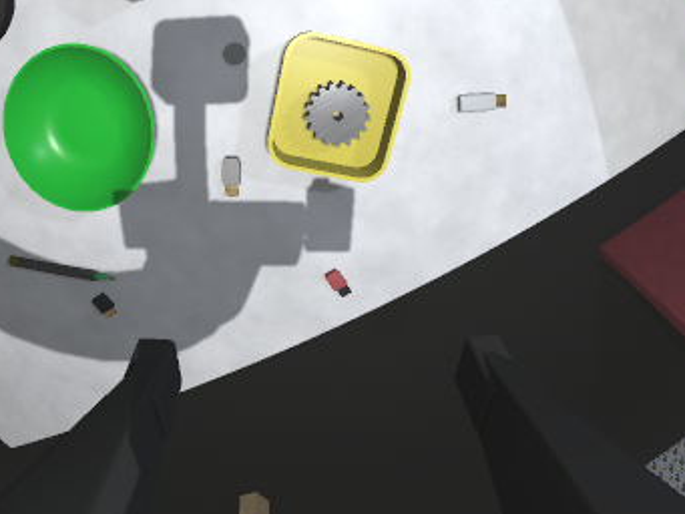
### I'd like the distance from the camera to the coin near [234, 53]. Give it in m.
around 0.346 m

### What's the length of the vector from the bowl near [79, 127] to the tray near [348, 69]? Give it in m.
around 0.257 m

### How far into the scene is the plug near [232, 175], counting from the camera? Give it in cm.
around 39.3 cm

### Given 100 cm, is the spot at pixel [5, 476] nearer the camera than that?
no

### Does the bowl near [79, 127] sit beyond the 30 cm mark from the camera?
yes

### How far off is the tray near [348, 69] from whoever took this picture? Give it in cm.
around 36.5 cm

